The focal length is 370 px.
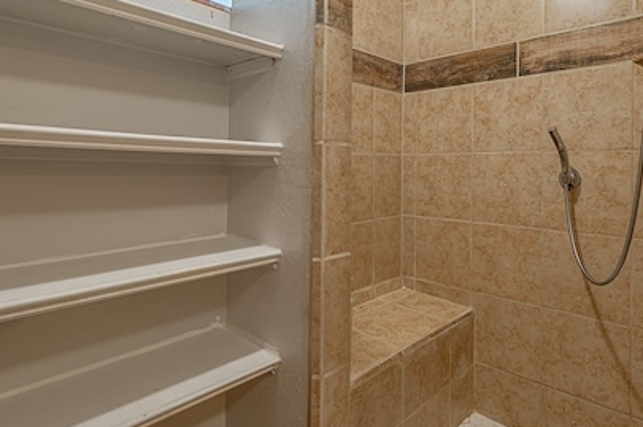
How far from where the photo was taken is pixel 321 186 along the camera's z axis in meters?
0.91

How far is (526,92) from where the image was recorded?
4.21ft

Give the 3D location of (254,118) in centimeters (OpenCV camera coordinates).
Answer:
(-17, -28, 109)

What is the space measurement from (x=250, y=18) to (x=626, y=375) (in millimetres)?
1668

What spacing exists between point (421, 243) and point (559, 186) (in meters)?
0.70

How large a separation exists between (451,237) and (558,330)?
1.80 ft

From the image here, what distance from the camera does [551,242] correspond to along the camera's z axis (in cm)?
127

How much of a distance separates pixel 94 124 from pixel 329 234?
0.62 metres

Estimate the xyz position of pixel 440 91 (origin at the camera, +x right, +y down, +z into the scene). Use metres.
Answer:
(0.56, -0.57, 1.58)

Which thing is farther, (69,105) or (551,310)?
(551,310)

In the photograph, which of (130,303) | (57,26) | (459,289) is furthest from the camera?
(459,289)

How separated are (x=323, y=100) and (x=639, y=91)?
3.46 feet

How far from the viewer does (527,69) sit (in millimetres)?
1266

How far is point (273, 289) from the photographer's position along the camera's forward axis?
1062mm

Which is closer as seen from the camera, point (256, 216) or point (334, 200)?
point (334, 200)

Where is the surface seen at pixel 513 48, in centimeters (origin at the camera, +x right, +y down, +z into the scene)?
(78, -67, 131)

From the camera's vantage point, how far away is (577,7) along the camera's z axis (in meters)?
1.12

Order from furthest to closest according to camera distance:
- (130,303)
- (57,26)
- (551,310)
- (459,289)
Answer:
(459,289) > (551,310) > (130,303) > (57,26)

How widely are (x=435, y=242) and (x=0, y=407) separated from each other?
4.62 ft

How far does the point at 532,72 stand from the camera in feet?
4.11

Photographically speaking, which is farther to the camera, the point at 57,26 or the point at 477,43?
the point at 477,43

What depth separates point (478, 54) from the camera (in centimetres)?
143

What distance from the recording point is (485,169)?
145 cm
